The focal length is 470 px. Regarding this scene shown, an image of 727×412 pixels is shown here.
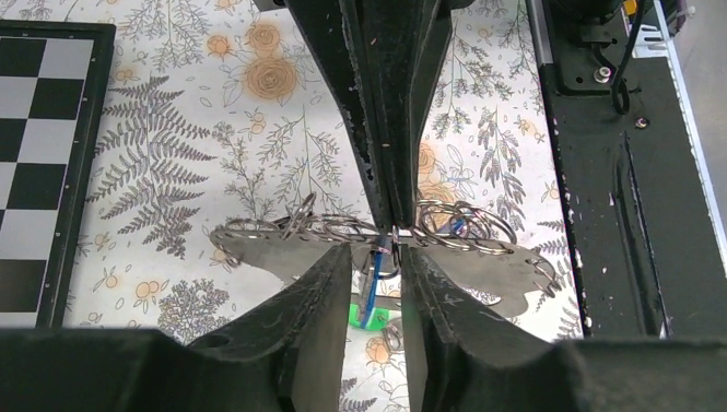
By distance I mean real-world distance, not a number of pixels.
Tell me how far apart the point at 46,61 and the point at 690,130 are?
53.8cm

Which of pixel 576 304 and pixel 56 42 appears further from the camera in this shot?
pixel 56 42

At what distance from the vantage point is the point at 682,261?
14.29 inches

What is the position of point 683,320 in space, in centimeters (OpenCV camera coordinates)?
(24.5, 8.8, 35.0)

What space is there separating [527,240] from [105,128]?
0.349 m

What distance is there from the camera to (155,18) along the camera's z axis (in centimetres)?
41.2

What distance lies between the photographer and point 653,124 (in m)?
0.397

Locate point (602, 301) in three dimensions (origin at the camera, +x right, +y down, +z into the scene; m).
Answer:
(0.184, 0.073, 0.355)

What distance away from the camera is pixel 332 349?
106 millimetres

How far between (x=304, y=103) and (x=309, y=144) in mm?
38

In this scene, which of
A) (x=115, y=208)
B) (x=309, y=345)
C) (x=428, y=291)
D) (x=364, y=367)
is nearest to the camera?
(x=309, y=345)

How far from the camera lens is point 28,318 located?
0.319 metres

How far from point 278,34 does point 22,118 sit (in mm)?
208

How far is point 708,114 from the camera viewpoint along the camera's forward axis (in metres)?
0.403

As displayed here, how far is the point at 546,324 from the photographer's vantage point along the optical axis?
34.9 cm

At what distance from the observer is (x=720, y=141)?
39.6cm

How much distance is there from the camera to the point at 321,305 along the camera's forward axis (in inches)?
3.70

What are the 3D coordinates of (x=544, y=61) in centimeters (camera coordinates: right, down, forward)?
(16.3, -13.0, 41.4)

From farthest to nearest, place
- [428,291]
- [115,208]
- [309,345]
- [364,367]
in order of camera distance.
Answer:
1. [115,208]
2. [364,367]
3. [428,291]
4. [309,345]

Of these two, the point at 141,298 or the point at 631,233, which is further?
the point at 631,233

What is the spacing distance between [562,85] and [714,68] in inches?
6.05

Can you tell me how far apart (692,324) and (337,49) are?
1.214ft
